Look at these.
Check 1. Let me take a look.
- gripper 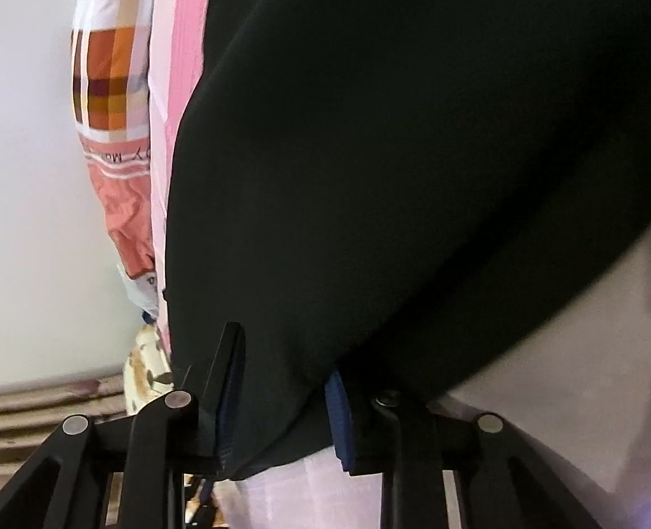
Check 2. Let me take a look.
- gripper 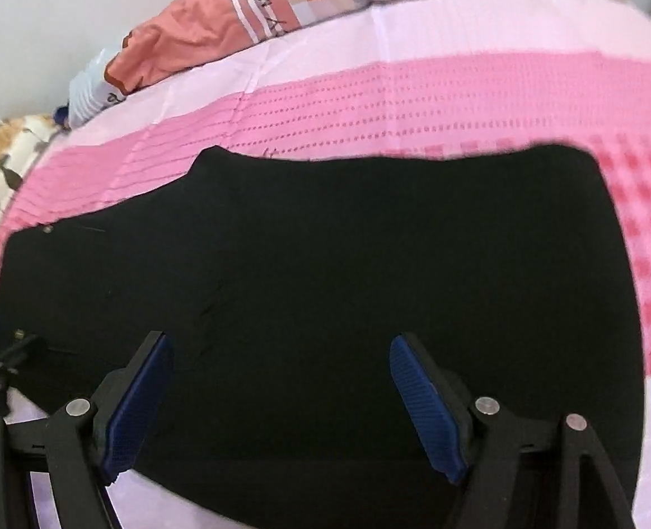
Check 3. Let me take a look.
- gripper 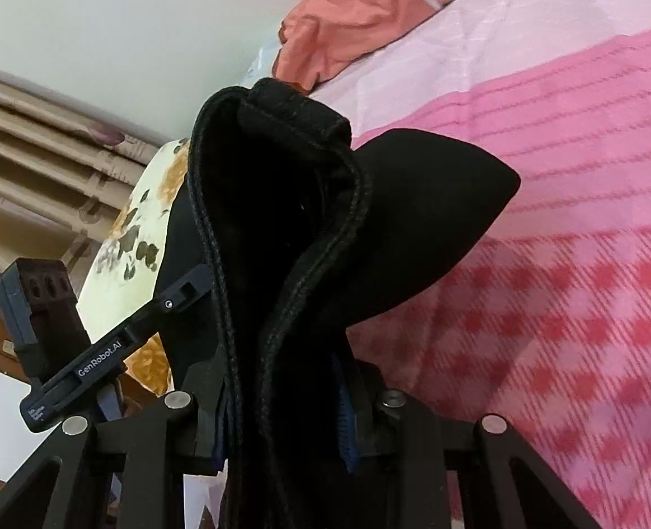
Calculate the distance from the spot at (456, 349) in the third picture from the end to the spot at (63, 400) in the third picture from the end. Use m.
1.506m
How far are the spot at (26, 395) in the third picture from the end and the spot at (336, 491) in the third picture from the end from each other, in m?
1.505m
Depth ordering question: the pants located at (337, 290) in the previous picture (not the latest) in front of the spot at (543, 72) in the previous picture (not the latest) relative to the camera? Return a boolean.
true
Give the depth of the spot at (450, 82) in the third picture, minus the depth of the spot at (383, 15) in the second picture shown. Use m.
-0.090m
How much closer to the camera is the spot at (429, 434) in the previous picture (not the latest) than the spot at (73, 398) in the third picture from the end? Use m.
0.945m
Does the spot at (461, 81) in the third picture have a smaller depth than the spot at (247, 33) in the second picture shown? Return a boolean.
true
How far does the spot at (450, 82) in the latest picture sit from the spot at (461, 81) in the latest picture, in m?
0.014m
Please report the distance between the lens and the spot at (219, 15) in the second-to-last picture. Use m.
0.381m
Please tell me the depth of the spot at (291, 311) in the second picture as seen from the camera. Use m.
0.173m
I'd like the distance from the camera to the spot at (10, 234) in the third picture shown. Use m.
0.766m
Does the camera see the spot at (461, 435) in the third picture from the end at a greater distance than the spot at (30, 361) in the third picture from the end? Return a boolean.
false
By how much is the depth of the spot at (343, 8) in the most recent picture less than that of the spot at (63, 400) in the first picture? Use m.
0.656m
